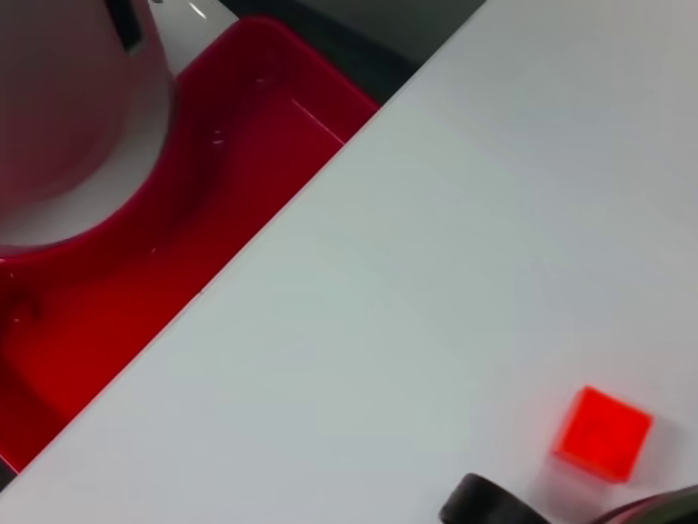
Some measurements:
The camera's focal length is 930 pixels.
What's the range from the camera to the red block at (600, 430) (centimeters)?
20.0 cm.

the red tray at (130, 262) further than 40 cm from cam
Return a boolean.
True

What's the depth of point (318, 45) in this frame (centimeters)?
106.1 cm.

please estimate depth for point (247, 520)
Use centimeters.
20.3 cm.

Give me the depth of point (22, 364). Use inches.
28.3 in.

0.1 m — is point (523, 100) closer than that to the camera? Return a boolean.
False

